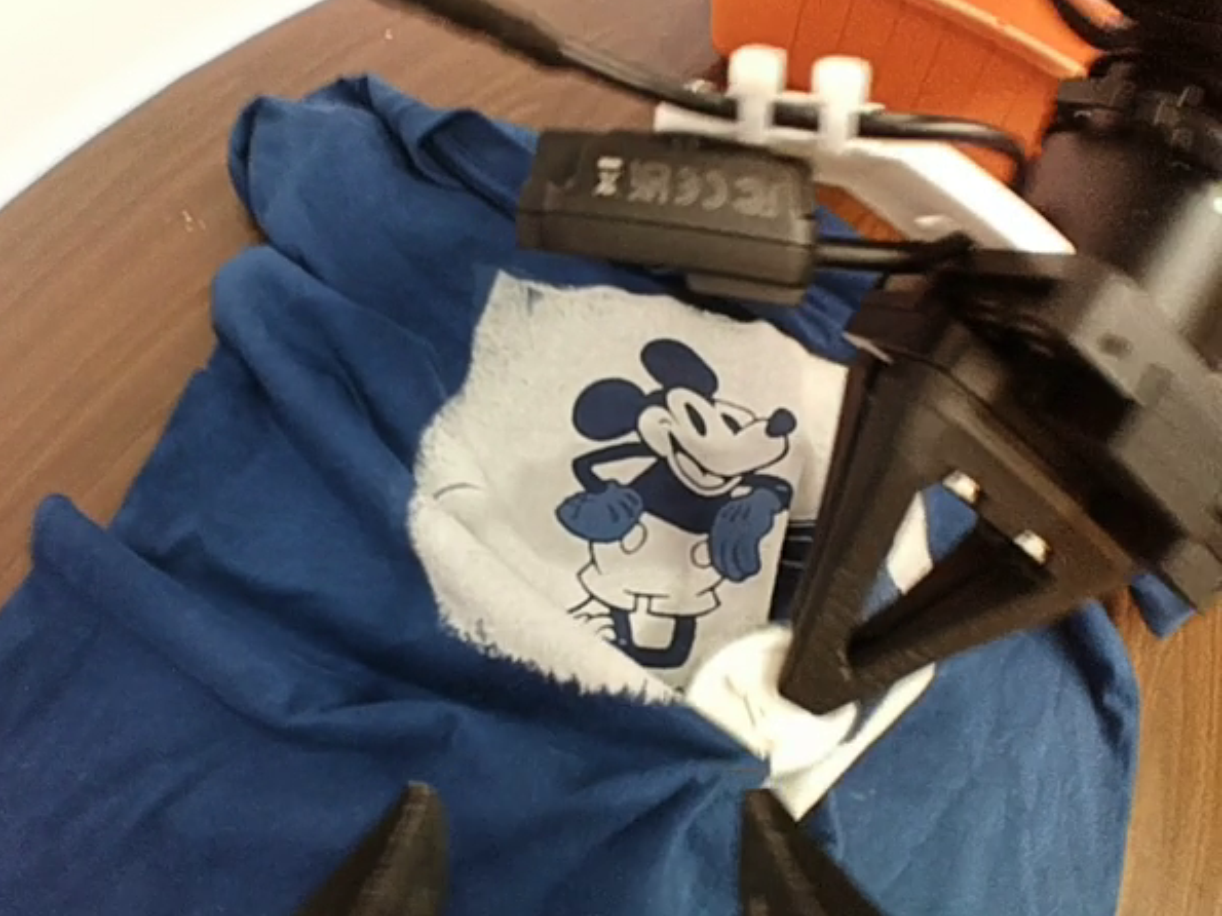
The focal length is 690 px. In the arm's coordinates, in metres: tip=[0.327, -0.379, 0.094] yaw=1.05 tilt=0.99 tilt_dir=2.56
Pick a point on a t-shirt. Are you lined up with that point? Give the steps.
T-shirt: pixel (471, 485)
Spot straight below the gripper: (563, 836)
Gap right in the picture ~ -0.030 m
Gap up in the picture ~ 0.102 m
Picture right, in the arm's axes = (cos(yaw), sin(yaw)) = (cos(1.05), sin(1.05)) = (0.498, 0.867)
Picture up, in the arm's axes = (-sin(yaw), cos(yaw)) = (-0.867, 0.498)
Move = gap right * picture right + gap up * picture up = -0.030 * (0.498, 0.867) + 0.102 * (-0.867, 0.498) = (-0.103, 0.025) m
Target = tip + move = (0.327, -0.379) + (-0.103, 0.025) = (0.224, -0.354) m
Distance to move = sqrt((-0.103)**2 + 0.025**2) = 0.106 m
Lined up (within 0.02 m)? 0.106 >= 0.02, so no
